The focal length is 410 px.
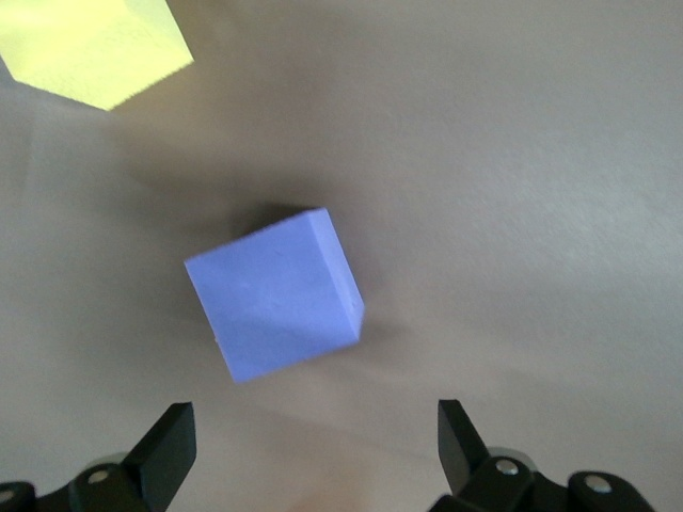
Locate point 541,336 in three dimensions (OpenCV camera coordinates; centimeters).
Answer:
(10.9, 4.4, 22.6)

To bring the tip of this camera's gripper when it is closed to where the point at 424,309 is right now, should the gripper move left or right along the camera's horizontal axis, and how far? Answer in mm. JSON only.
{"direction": "right", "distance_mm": 55}

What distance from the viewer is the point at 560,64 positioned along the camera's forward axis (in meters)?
0.21

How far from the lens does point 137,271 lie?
24.6 cm

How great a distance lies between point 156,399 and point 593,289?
0.26 m

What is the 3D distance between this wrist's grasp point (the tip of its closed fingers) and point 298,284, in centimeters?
5.0

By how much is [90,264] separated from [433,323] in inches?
8.17

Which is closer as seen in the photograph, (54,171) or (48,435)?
(54,171)

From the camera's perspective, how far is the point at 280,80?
0.22m

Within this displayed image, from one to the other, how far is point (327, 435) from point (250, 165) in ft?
0.54

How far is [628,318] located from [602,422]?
62 mm

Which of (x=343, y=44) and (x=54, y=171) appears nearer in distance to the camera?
(x=343, y=44)

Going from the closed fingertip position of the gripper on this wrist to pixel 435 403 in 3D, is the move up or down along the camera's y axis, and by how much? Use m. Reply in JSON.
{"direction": "down", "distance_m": 0.024}

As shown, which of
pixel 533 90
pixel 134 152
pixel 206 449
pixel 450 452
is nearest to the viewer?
pixel 450 452

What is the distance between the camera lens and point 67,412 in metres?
0.27

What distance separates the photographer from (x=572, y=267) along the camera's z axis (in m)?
0.22

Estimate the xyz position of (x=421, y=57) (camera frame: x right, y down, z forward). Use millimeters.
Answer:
(40, -104, 212)

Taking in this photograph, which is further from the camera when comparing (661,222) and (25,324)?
(25,324)

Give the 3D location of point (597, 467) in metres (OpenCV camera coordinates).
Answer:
(0.145, 0.120, 0.234)

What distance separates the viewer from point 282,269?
16.6cm

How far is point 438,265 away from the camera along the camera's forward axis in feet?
0.74

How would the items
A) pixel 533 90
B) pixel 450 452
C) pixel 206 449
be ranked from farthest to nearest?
pixel 206 449
pixel 533 90
pixel 450 452

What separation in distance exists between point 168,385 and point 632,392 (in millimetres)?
270

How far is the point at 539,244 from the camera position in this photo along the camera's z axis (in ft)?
0.72

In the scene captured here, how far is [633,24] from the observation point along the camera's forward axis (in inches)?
7.88

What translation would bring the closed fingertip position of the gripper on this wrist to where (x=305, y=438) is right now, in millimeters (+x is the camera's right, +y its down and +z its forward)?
(-12, 49, 83)

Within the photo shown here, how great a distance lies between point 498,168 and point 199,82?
0.17 m
